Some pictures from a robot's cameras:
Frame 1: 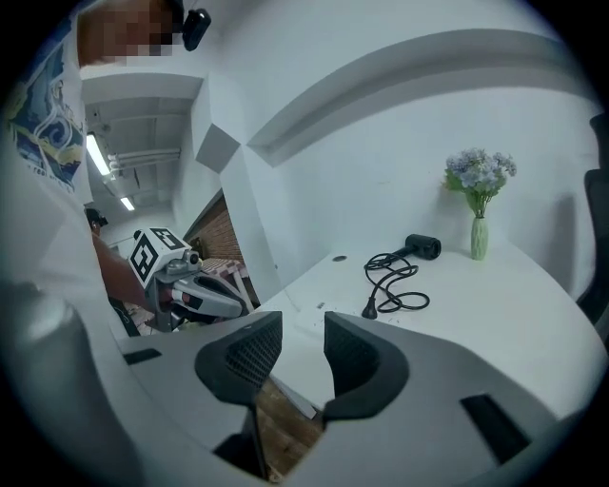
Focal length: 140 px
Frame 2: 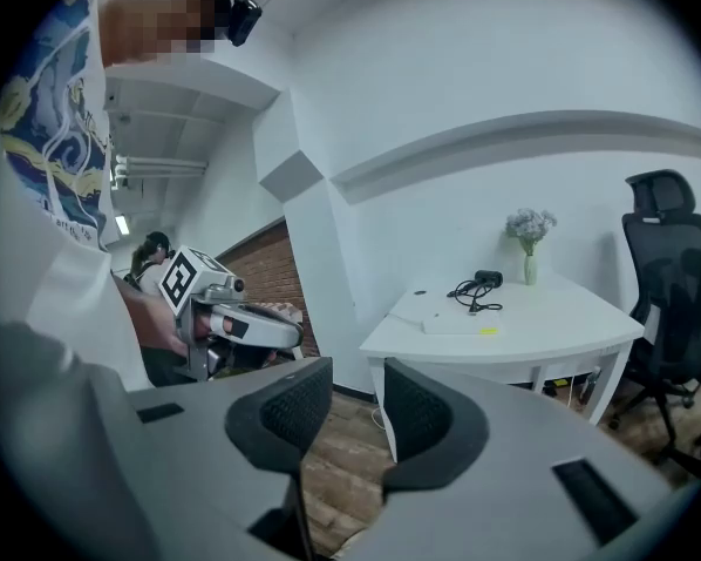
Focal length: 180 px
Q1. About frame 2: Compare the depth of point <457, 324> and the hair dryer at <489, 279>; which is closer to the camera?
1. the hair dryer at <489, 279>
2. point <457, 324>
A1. 2

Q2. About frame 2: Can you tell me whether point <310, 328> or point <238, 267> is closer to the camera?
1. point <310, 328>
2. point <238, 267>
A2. 1

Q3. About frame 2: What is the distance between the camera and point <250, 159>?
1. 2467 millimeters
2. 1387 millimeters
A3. 2

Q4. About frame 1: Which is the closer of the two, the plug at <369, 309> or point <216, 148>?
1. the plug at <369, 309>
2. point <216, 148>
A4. 1

